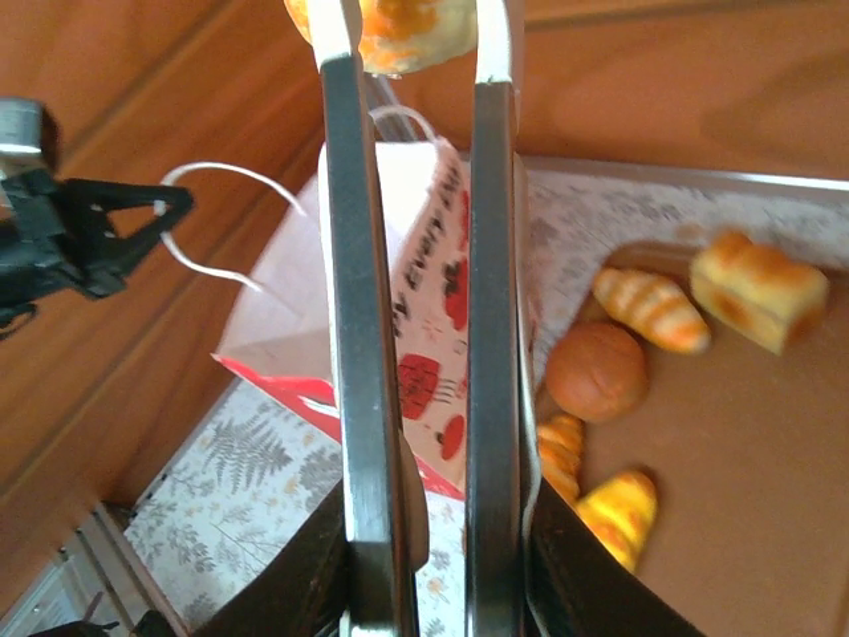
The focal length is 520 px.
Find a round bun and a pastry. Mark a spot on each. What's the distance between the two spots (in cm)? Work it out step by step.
Round bun: pixel (597, 377), depth ≈ 45.5 cm
Pastry: pixel (646, 301), depth ≈ 48.7 cm
Gap across the image ≈ 8.9 cm
Depth gap = 48.7 − 45.5 = 3.2 cm
Distance = √(gap across the image² + depth gap²) = √(8.9² + 3.2²) = 9.5 cm
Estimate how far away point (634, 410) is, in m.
0.469
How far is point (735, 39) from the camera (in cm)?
48.5
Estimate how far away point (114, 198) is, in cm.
36.5
